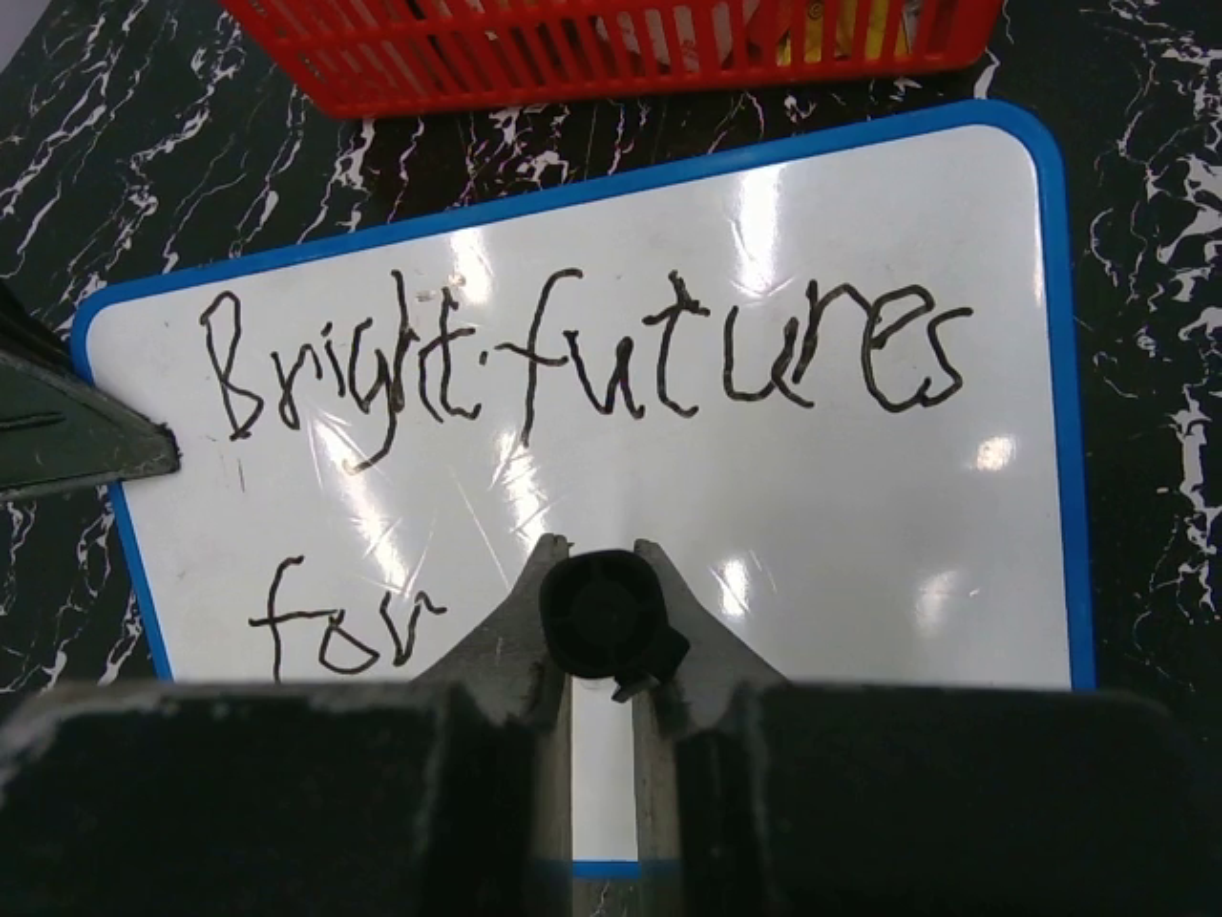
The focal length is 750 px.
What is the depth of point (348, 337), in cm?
22.4
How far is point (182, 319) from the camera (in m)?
0.236
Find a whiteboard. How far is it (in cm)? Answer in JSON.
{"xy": [774, 362], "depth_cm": 19.8}
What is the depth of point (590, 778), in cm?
23.4
